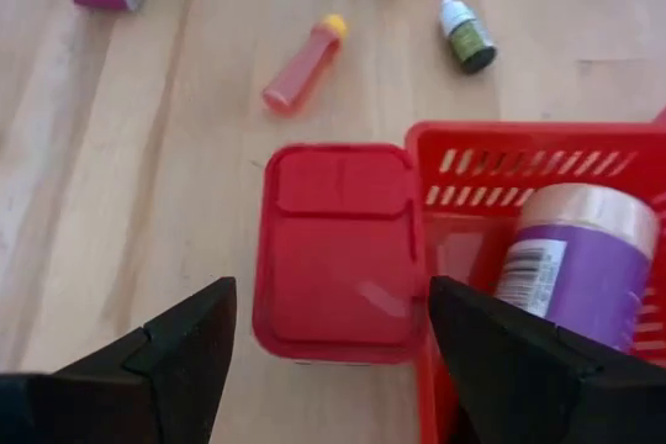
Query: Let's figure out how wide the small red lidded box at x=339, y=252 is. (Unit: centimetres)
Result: ~4.5 centimetres.
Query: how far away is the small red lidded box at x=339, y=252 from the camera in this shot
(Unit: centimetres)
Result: ~11.4 centimetres.
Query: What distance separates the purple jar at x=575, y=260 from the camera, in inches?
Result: ~5.5 inches.
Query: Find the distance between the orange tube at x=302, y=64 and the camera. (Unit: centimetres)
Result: ~22.1 centimetres.
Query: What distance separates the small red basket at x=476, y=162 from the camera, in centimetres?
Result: ~16.3 centimetres.
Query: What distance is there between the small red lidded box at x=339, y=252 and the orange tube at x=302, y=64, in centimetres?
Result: ~14.5 centimetres.
